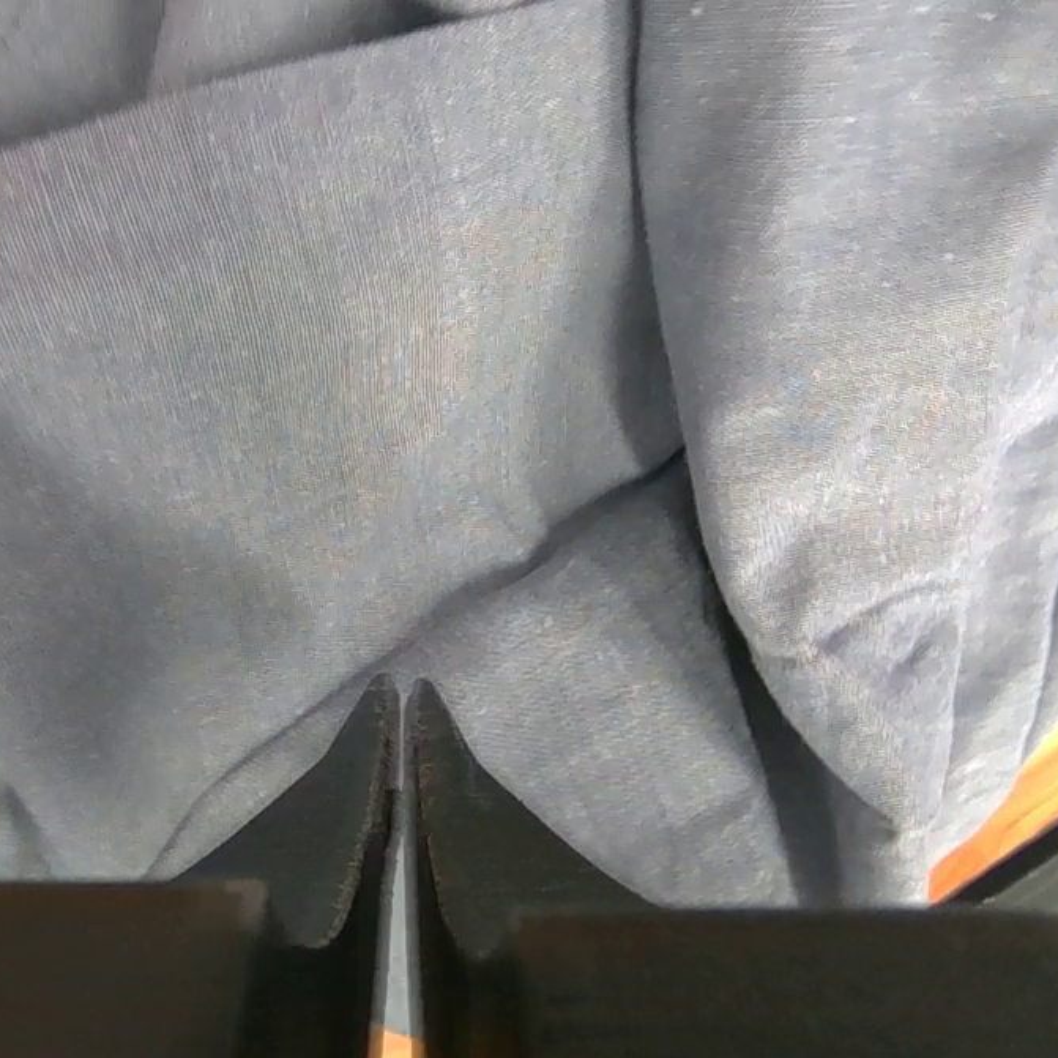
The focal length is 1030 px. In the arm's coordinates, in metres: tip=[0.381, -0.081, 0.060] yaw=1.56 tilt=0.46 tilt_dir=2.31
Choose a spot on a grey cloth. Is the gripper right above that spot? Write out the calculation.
Grey cloth: at (852, 399)
Where the gripper would land: (320, 557)
Gap right in the picture ≈ 0.079 m
Gap up in the picture ≈ 0.034 m
Picture right, in the arm's axes = (cos(yaw), sin(yaw)) = (cos(1.56), sin(1.56)) = (0.011, 1.000)
Picture up, in the arm's axes = (-sin(yaw), cos(yaw)) = (-1.000, 0.011)
Move = gap right · picture right + gap up · picture up = 0.079 · (0.011, 1.000) + 0.034 · (-1.000, 0.011) = (-0.033, 0.079) m
New position = tip + move = (0.381, -0.081) + (-0.033, 0.079) = (0.348, -0.002) m
Distance to move = √((-0.033)² + 0.079²) = 0.086 m
Lined up (within 0.02 m)? 0.086 ≥ 0.02, so no
